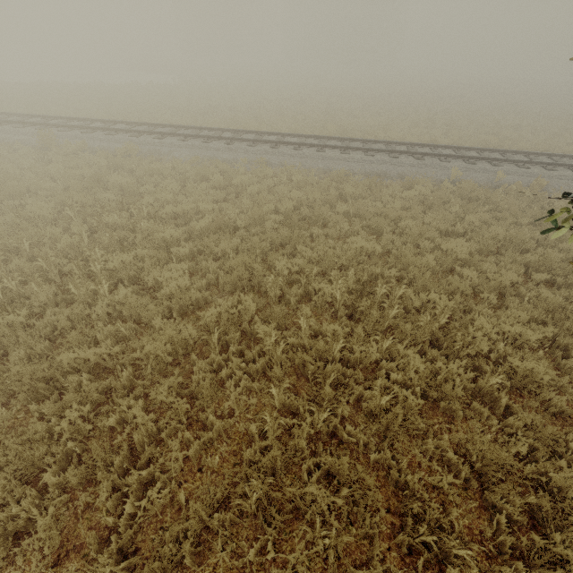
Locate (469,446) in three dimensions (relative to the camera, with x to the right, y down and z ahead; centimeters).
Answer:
(248, 217, 388)

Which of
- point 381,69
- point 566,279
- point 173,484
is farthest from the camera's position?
point 381,69

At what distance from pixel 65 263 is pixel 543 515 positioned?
9.67 m

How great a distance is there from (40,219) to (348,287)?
28.5 feet

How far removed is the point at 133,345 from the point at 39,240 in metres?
5.06

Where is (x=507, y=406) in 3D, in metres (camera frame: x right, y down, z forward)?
(3.57, 1.95, 4.63)

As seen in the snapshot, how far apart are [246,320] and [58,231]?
578 centimetres

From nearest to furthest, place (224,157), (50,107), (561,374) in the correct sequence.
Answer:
(561,374)
(224,157)
(50,107)

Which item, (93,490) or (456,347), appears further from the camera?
(456,347)

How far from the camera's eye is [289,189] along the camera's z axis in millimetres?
10773

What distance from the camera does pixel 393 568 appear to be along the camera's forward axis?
3098mm

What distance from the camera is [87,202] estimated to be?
28.6ft

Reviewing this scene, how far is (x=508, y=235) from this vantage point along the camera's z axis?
791 centimetres

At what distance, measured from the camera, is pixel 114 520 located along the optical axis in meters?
3.37

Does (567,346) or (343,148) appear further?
(343,148)

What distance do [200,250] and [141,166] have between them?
583cm

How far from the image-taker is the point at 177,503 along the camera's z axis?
3.62m

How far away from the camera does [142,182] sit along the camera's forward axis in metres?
10.6

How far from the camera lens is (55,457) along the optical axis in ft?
12.1

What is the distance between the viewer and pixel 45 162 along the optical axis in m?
12.4

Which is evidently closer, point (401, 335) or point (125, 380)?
point (125, 380)
